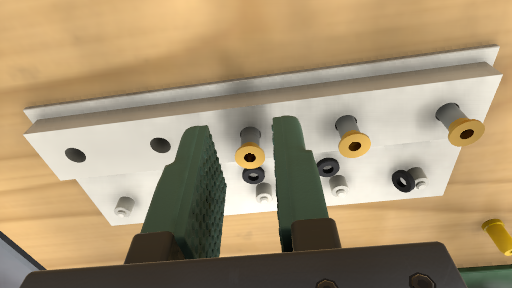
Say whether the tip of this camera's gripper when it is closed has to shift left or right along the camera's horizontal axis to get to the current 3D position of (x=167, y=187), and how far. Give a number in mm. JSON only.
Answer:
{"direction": "left", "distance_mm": 24}

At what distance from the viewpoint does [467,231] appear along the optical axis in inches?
9.69

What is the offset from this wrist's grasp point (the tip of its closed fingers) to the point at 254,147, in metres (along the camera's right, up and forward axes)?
(0.003, 0.003, 0.009)

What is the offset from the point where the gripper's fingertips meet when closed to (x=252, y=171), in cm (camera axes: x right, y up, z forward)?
(0.2, -1.3, 5.9)

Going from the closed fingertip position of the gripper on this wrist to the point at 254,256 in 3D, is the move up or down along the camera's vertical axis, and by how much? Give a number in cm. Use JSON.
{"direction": "down", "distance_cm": 2.0}

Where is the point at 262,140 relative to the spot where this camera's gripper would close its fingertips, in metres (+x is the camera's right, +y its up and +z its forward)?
(0.007, 0.007, 0.030)

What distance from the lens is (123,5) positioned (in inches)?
5.28

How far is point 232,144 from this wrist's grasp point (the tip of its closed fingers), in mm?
33

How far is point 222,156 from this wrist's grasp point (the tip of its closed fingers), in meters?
0.04

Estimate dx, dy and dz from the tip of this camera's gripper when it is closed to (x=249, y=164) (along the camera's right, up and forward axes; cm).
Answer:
(0.1, -0.5, 1.6)

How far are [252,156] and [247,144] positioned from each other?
1.1 centimetres

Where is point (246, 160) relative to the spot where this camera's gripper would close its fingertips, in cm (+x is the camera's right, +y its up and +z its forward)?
(-0.1, -0.3, 1.6)

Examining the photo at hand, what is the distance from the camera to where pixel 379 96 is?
0.471 feet

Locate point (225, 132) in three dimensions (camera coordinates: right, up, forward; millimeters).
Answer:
(-16, 6, 158)

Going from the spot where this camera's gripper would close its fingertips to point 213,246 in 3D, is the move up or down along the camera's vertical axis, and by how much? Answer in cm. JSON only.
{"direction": "down", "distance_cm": 3.3}

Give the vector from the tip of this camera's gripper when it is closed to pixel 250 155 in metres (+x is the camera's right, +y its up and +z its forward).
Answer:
(0.001, -0.001, 0.018)

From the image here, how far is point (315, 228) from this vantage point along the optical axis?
0.245 ft

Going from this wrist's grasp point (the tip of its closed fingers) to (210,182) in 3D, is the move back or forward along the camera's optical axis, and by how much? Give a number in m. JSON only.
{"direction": "back", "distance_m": 0.019}

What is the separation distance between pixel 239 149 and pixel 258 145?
1.2 cm

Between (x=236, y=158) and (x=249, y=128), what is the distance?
0.063 feet
